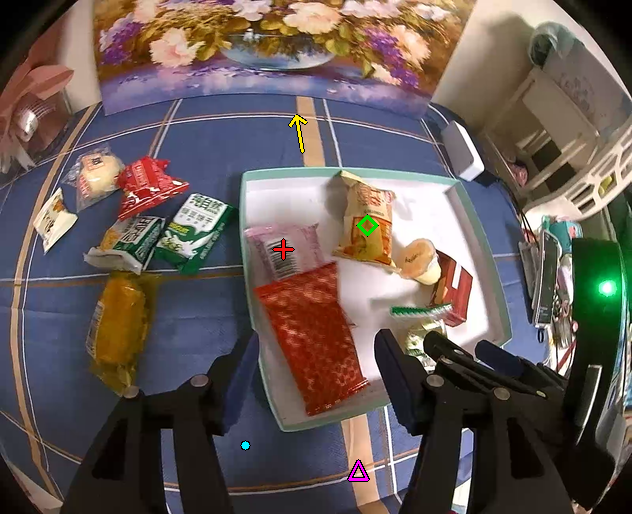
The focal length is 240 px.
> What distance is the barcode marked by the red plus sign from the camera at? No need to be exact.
Around 8 inches.
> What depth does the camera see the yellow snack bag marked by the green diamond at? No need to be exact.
It's roughly 8 inches from the lens.
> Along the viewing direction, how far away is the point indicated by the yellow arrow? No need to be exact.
Depth: 12 inches.
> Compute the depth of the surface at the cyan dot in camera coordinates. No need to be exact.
It's about 7 inches away.
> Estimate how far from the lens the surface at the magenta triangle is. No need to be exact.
That's 7 inches.
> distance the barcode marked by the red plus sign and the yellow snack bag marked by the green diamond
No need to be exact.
3 inches
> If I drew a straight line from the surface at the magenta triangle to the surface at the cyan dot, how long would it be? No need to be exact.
Roughly 4 inches in a straight line.
